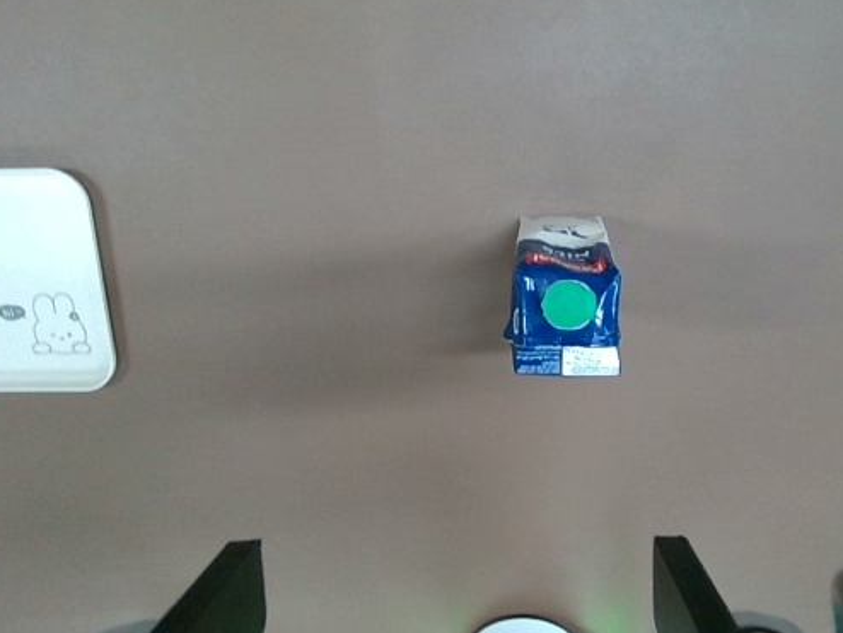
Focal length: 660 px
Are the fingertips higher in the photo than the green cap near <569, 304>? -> No.
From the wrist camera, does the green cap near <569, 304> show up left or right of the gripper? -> Right.
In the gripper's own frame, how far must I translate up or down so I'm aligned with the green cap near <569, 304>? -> 3.1 cm up.
